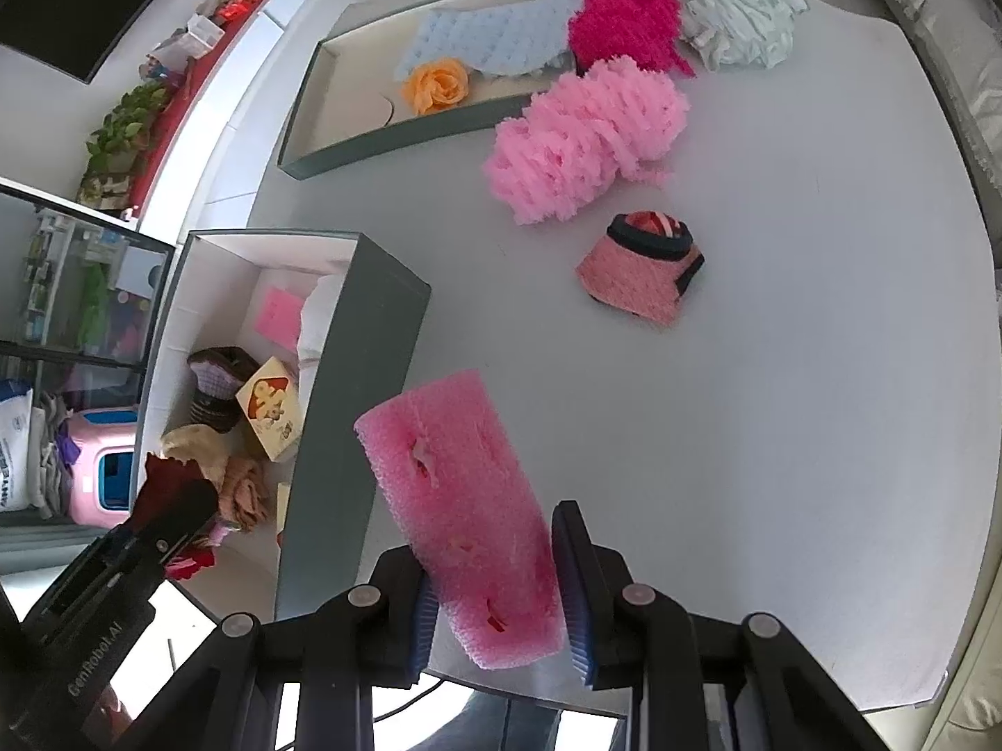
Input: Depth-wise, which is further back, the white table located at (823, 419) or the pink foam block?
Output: white table
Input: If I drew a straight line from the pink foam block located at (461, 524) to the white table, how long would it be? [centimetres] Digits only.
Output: 25.7
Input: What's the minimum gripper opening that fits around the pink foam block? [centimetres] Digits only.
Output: 3.2
